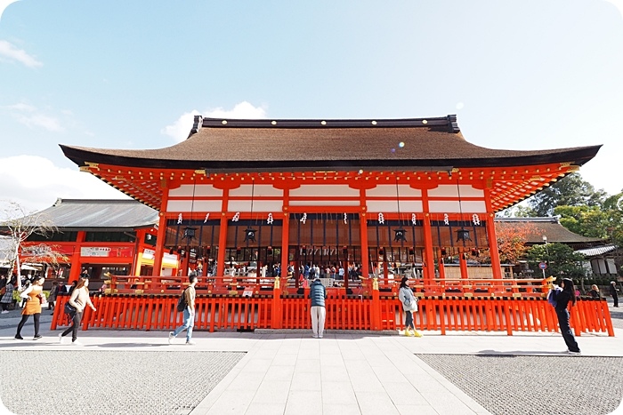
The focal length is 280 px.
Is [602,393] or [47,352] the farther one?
[47,352]

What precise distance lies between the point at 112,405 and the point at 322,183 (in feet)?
26.6

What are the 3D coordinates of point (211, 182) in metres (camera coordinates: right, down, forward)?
(-3.70, -0.92, 10.23)

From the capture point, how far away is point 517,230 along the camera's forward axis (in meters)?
25.8

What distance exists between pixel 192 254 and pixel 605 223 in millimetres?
35313

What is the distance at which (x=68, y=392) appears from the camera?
3.73m

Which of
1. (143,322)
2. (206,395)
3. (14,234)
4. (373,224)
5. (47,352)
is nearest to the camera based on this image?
(206,395)

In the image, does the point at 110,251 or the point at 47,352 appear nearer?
the point at 47,352

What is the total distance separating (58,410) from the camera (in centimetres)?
325

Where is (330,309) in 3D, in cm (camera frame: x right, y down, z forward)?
(55, 293, 792)

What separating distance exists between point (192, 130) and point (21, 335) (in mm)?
9741

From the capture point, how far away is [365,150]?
10500 millimetres

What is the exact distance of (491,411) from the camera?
10.7 feet

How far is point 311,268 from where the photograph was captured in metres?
15.5

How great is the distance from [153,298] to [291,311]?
13.4ft

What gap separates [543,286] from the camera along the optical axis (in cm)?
815

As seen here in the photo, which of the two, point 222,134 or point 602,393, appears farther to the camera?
point 222,134

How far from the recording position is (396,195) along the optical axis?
10016 mm

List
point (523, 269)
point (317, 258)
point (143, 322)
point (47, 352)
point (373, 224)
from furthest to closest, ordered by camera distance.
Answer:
point (523, 269)
point (317, 258)
point (373, 224)
point (143, 322)
point (47, 352)

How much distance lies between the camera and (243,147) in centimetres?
1112

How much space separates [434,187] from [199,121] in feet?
37.5

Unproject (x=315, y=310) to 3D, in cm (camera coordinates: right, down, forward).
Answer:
(10, 265, 710)

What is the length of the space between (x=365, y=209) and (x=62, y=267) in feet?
69.0
